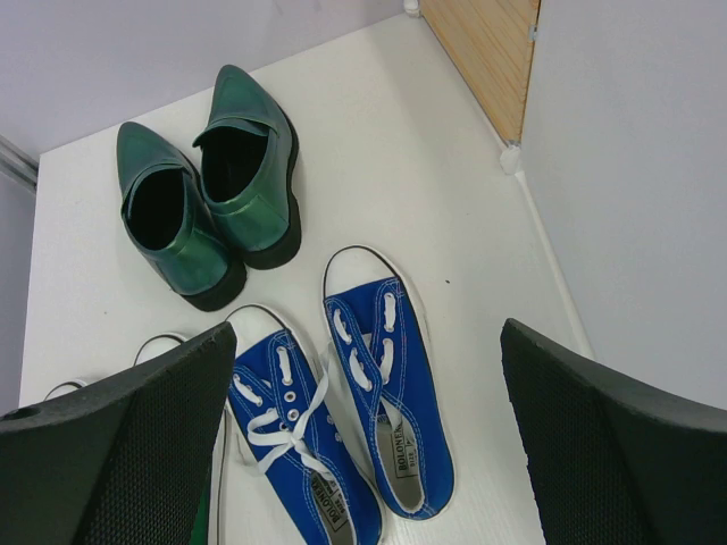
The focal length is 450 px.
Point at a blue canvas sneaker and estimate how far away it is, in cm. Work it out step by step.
Pixel: (278, 386)
Opposite edges: (250, 449), (330, 417)
Apparent size = √((330 - 250)² + (449 - 417)²) = 86 px
Real size ≈ 7.4 cm
Distance = focal length × real size / apparent size = 450 × 7.4 / 86 = 38.7 cm
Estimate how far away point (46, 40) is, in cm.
53.5
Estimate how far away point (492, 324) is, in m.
0.424
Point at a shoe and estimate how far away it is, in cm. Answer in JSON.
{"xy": [248, 141], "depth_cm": 49.0}
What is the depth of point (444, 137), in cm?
52.7
